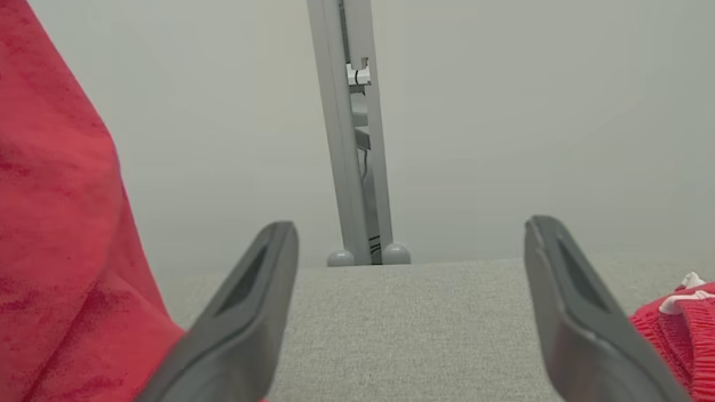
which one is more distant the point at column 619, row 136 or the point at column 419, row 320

point at column 619, row 136

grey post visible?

yes

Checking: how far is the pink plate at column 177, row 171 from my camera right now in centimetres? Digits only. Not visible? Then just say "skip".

skip

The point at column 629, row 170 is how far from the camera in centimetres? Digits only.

67.3

